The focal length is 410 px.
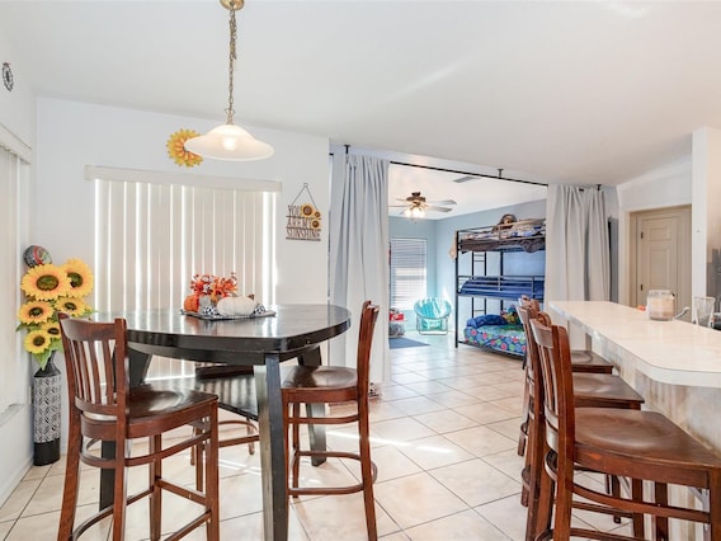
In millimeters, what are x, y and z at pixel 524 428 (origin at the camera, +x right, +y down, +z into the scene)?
(965, 928, 2431)

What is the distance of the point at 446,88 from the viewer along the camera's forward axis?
2.69m

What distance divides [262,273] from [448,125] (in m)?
1.95

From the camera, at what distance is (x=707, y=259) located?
3.49 metres

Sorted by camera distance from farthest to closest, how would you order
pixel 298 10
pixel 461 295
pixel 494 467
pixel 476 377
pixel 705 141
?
1. pixel 461 295
2. pixel 476 377
3. pixel 705 141
4. pixel 494 467
5. pixel 298 10

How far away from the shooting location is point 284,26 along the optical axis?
80.1 inches

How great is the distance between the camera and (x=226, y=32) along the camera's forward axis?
82.3 inches

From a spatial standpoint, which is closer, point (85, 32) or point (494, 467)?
point (85, 32)

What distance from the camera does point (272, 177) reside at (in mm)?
3466

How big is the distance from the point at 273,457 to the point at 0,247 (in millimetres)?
2032

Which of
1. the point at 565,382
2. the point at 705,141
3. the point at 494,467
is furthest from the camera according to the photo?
the point at 705,141

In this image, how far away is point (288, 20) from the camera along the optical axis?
78.5 inches

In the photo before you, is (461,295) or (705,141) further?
(461,295)

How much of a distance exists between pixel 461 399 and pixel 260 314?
8.68 ft

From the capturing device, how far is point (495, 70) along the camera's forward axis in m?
2.46

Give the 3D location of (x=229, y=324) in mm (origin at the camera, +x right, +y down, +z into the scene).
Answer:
(-576, 236, 1802)

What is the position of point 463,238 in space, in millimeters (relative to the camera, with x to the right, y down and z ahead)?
(1851, -579, 7400)

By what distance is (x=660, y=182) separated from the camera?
15.5ft

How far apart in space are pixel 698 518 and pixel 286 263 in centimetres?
298

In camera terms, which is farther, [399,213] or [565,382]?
[399,213]

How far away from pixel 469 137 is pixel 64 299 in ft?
10.7

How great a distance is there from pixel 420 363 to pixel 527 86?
12.7 feet

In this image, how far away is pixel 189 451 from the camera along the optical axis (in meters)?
2.82
